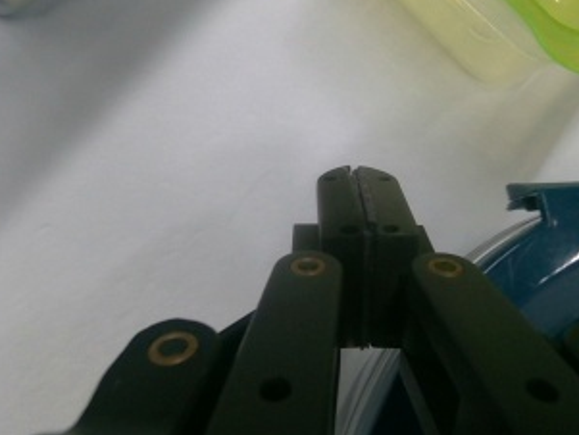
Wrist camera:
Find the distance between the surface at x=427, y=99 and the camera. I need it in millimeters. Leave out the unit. 152
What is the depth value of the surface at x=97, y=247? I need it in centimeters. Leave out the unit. 14.0
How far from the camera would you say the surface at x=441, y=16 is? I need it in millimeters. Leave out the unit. 158
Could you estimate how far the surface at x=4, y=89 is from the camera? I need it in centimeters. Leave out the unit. 14.6
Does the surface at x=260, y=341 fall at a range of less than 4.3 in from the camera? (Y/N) Y
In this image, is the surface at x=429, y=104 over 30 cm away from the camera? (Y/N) N
